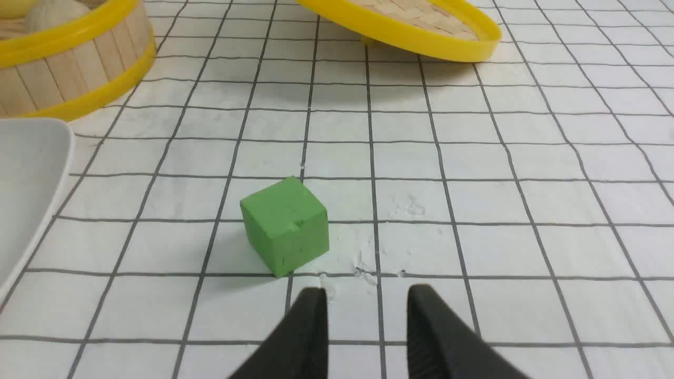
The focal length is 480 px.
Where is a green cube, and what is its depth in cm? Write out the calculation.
Location: (285, 226)
Edges: (264, 188), (310, 261)
Size in the image = sqrt((310 - 264)^2 + (261 - 188)^2) = 86 px
Real size ≈ 4.7 cm
Depth = focal length * real size / size in the image = 480 * 4.7 / 86 = 26.2 cm
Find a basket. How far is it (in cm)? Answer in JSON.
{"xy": [73, 63], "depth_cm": 34.5}
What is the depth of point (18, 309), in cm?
24.5
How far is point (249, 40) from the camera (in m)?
0.464
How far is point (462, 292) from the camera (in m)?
0.256
